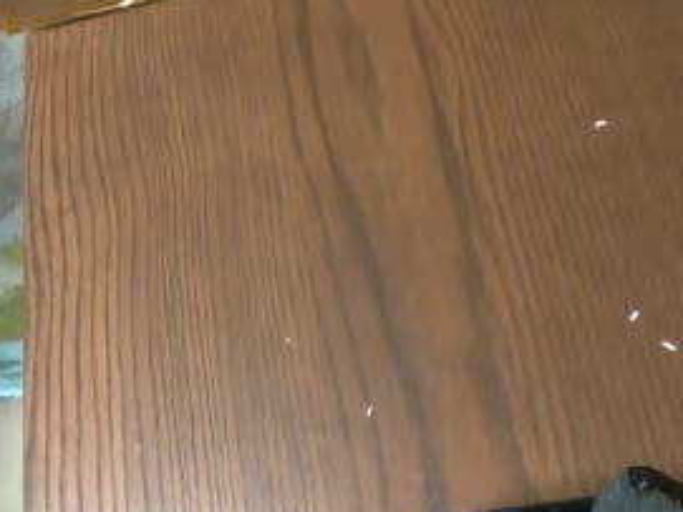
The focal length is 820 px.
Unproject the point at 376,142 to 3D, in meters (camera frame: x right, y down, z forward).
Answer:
(0.019, -0.067, 0.489)

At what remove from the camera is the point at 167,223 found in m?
0.481

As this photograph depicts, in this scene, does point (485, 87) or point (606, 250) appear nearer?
point (606, 250)

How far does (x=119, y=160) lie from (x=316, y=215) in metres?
0.133

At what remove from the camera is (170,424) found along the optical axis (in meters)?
0.433

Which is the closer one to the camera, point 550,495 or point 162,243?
point 550,495

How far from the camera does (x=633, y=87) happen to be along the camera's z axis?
1.596 ft

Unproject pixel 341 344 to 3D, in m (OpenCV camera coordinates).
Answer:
(-0.002, 0.047, 0.442)

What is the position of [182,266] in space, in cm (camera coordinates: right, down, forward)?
(-9.3, 0.6, 47.0)

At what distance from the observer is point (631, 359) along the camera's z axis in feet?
1.397

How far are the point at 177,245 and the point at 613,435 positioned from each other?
0.825ft

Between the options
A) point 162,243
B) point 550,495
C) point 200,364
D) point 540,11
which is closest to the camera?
point 550,495

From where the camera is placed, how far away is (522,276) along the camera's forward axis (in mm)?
447

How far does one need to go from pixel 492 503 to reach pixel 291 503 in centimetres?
9.7

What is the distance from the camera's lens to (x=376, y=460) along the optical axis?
16.40 inches

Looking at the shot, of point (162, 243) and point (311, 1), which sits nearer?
point (162, 243)

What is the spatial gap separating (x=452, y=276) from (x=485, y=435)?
0.085m

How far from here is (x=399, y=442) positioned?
419 millimetres

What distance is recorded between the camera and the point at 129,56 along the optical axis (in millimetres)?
535

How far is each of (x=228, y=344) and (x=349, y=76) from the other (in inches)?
7.21

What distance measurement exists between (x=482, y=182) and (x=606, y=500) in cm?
38.6

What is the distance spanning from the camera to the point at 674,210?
17.90 inches

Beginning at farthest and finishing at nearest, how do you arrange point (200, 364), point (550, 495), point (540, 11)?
point (540, 11) > point (200, 364) > point (550, 495)
